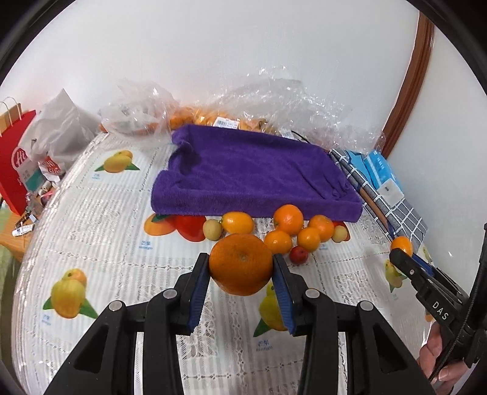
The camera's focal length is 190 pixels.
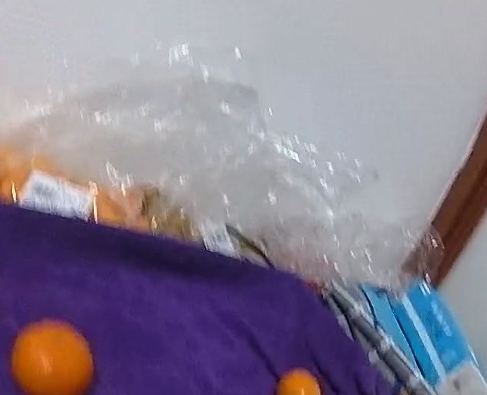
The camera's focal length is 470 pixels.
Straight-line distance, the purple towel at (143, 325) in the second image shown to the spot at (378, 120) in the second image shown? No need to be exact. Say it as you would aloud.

four hundred eighty-one millimetres

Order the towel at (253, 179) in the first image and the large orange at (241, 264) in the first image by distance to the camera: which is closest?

the large orange

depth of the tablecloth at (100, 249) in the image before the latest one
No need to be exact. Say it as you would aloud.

one hundred seventy-seven millimetres

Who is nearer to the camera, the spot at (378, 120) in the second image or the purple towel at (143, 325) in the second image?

the purple towel at (143, 325) in the second image

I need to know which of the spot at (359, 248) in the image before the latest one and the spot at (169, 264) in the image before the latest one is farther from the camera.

the spot at (359, 248) in the image before the latest one

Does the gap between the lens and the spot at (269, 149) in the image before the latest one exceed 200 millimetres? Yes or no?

yes

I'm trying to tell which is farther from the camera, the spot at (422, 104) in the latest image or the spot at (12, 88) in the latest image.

the spot at (422, 104) in the latest image

